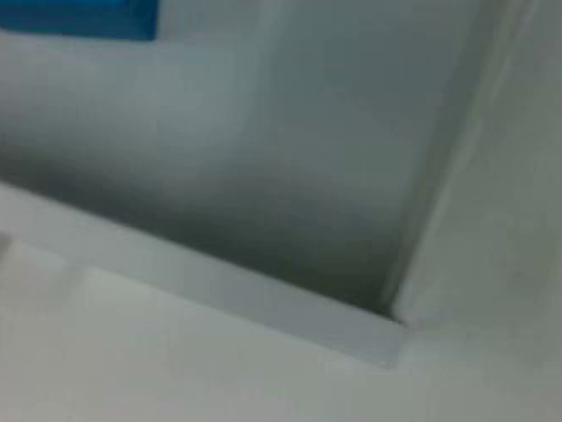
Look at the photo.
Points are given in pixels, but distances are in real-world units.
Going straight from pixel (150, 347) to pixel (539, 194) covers 0.161 meters.
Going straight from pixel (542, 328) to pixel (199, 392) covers 0.132 meters.
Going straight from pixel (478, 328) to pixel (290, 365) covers 0.073 meters.
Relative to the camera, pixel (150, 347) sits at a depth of 0.390 meters.
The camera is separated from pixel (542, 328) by 0.385 meters.
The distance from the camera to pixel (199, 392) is 0.383 meters.
